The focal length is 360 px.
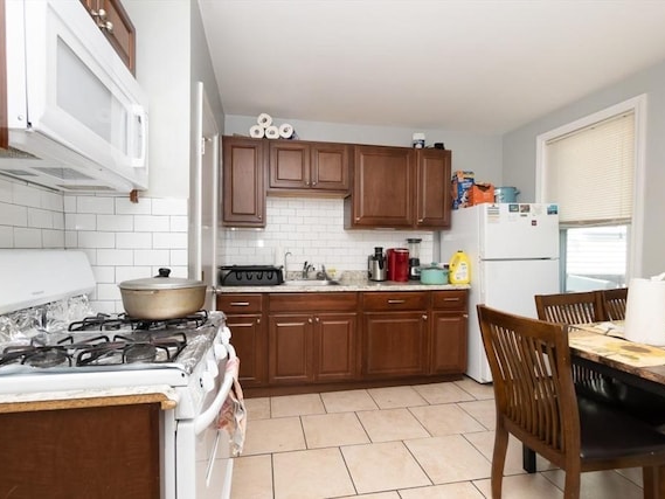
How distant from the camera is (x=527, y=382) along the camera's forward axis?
4.53 ft

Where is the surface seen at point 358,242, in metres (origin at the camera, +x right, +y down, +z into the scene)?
(0.26, -0.07, 3.60)

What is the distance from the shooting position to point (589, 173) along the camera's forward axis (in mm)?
2949

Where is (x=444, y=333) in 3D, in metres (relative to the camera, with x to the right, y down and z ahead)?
(0.97, 0.73, 3.09)

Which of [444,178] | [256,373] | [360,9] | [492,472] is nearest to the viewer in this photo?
[492,472]

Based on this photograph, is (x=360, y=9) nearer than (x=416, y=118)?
Yes

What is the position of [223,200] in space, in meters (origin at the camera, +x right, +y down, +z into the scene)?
(-0.90, -0.41, 3.06)

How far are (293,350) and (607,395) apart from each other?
2.01m

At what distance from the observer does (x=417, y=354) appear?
3.06 m

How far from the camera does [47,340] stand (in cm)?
123

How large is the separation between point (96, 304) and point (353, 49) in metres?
2.04

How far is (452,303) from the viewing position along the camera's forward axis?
3114 millimetres

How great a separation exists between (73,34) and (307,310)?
2.22 metres

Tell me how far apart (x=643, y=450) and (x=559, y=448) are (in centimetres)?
28

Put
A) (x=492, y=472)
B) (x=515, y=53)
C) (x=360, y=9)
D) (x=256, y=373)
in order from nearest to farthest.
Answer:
(x=492, y=472)
(x=360, y=9)
(x=515, y=53)
(x=256, y=373)

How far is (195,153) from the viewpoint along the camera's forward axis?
1.93 m

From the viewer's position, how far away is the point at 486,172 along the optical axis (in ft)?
12.9

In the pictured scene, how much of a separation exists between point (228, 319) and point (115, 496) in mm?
1902

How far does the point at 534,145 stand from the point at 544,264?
122cm

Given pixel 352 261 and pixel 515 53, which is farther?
pixel 352 261

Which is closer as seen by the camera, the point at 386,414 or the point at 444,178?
the point at 386,414

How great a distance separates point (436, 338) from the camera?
3.08 meters

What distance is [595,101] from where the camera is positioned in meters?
2.84
